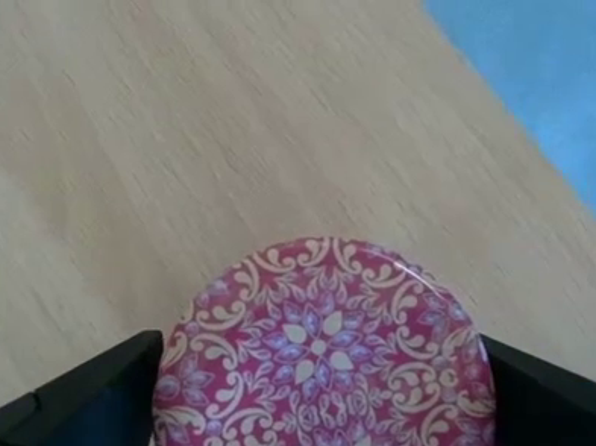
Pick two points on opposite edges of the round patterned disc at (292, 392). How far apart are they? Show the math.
True span ≈ 5.9 cm
Endpoints: (155, 392), (493, 392)
Span in the image = 493 - 155 = 338 px
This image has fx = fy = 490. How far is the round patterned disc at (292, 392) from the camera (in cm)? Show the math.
Distance from the camera = focal length · true span / span in the image = 490 · 5.9 / 338 = 8.6 cm
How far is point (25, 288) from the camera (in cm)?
26.1
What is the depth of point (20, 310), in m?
0.259
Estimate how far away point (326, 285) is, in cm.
8.8
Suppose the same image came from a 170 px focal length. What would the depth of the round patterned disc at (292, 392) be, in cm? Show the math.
Distance from the camera = focal length · true span / span in the image = 170 · 5.9 / 338 = 3.0 cm
